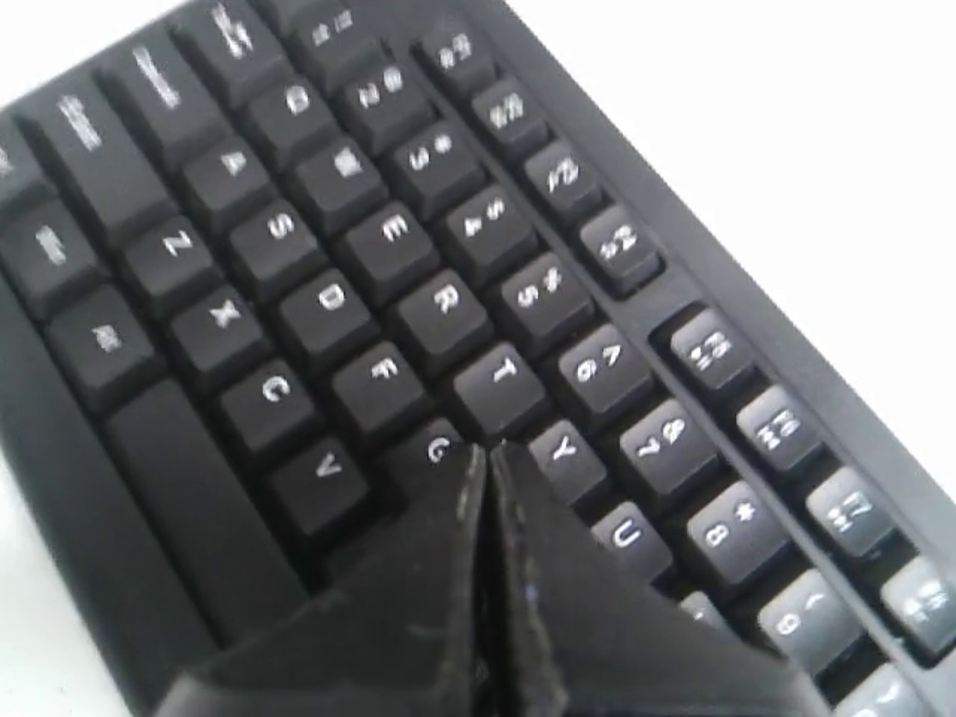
**Question:** how far r the fingers from the keyboard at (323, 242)
Options: 7 cm | 12 cm
**Answer:** 7 cm

